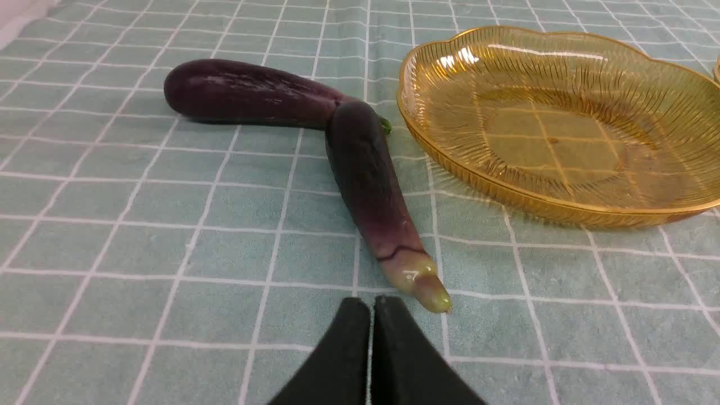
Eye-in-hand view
The distance separating the yellow plate at pixel (568, 122) and the slim glossy purple eggplant at pixel (356, 142) is roughly 19.9 cm.
Of the yellow plate at pixel (568, 122) and the slim glossy purple eggplant at pixel (356, 142), the shallower in depth is the slim glossy purple eggplant.
The span of the slim glossy purple eggplant at pixel (356, 142) from edge to edge is 3.0 cm.
